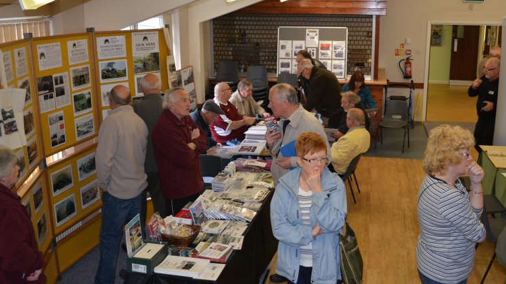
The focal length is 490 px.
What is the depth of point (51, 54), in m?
4.785
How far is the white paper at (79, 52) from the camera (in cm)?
521.1
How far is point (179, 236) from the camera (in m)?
3.705
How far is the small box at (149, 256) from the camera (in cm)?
341.8
